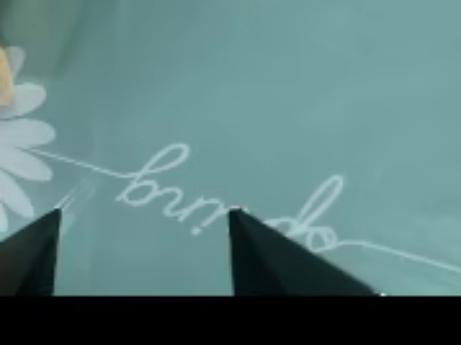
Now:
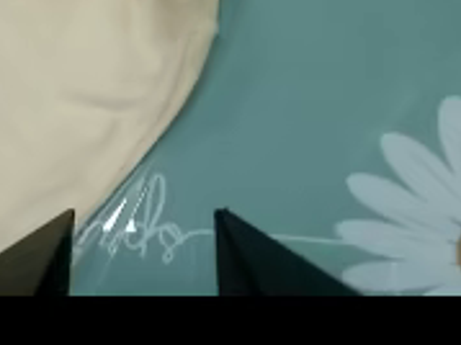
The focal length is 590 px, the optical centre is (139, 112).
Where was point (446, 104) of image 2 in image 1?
out of view
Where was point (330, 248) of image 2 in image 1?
out of view
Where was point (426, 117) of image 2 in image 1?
out of view
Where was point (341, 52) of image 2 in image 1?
out of view
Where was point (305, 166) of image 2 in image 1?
out of view
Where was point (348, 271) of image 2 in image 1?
out of view
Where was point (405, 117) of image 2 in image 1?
out of view
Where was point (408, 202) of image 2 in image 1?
out of view
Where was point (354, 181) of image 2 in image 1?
out of view
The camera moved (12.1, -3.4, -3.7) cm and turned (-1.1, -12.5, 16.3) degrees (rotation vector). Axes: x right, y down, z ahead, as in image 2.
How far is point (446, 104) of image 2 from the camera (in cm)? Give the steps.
In image 1: out of view, so can't triangulate
Estimated depth: about 19.5 cm
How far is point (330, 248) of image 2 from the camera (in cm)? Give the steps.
In image 1: out of view, so can't triangulate
Estimated depth: about 23.5 cm
